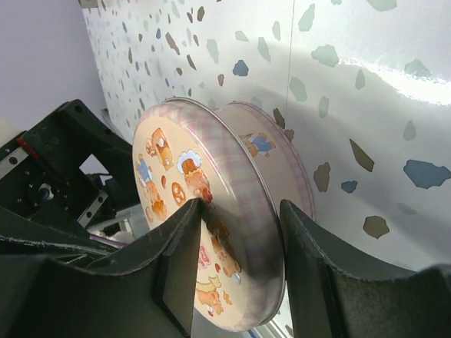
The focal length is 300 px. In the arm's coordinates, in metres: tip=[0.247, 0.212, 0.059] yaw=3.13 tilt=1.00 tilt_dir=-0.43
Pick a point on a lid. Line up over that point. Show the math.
Lid: at (188, 157)
Spot straight below the gripper: (283, 189)
Offset right in the image: about -0.021 m
Offset up in the image: about 0.024 m
Image right, in the arm's axes = (cos(yaw), sin(yaw)) = (cos(3.13), sin(3.13)) = (-1.000, 0.012)
Image up, in the arm's axes = (-sin(yaw), cos(yaw)) = (-0.012, -1.000)
Move = offset right * image right + offset up * image up = -0.021 * (-1.000, 0.012) + 0.024 * (-0.012, -1.000) = (0.021, -0.024) m
Target = tip + move = (0.247, 0.212) + (0.021, -0.024) = (0.268, 0.188) m
Length of the move = sqrt(0.021^2 + (-0.024)^2) = 0.032 m
Lined up to begin with (within 0.02 m)? 0.032 >= 0.02, so no
